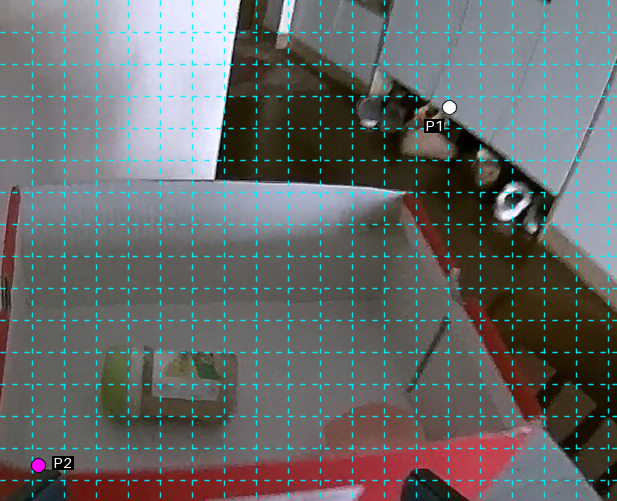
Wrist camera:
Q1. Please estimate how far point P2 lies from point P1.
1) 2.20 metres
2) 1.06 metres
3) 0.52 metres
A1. 1

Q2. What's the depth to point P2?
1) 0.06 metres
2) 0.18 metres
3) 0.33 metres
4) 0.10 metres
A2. 3

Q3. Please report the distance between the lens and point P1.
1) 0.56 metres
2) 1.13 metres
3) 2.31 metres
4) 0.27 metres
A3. 3

